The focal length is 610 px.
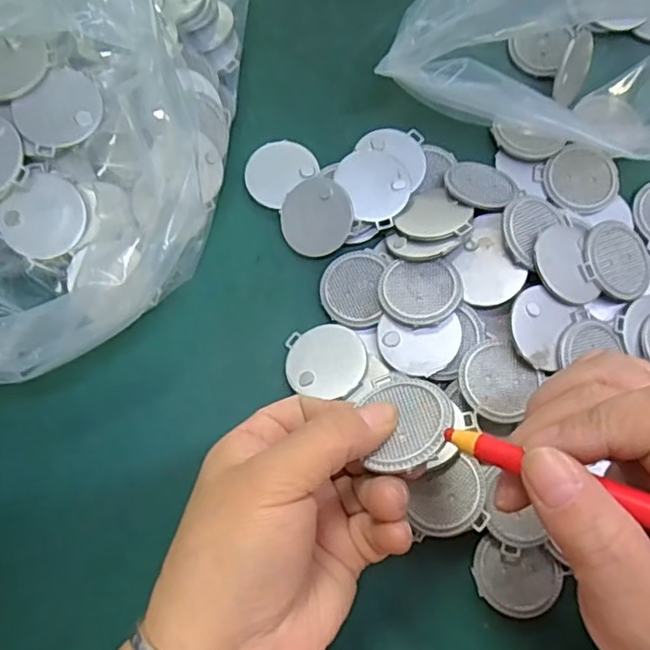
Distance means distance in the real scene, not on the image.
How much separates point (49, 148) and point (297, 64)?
0.502 ft

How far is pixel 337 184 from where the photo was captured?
32.0 centimetres

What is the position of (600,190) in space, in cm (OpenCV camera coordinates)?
(15.2, -7.4, 33.5)

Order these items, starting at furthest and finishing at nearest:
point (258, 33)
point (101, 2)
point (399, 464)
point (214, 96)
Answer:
point (258, 33), point (214, 96), point (101, 2), point (399, 464)

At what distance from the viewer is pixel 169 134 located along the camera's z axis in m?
0.304

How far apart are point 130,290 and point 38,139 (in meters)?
0.081

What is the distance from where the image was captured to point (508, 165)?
339 mm

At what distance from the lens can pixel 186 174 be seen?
31.4 cm

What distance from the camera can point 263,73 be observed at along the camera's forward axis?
356mm

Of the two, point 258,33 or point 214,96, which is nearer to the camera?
point 214,96

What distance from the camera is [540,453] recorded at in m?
0.177

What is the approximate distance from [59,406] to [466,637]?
22.7 centimetres

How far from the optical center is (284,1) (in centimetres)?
36.9

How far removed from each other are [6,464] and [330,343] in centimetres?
17.1

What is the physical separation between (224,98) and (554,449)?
0.859ft

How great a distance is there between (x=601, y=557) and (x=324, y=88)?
28.9cm

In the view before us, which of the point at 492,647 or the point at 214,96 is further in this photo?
the point at 214,96

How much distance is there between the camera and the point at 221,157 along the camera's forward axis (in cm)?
33.1

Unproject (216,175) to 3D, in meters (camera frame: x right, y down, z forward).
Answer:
(-0.059, -0.081, 0.329)

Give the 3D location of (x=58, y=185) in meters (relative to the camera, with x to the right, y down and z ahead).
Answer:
(-0.127, -0.066, 0.289)

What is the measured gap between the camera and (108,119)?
0.951 ft

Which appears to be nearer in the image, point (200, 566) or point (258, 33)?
point (200, 566)

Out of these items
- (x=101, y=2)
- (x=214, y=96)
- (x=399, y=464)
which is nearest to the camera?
(x=399, y=464)
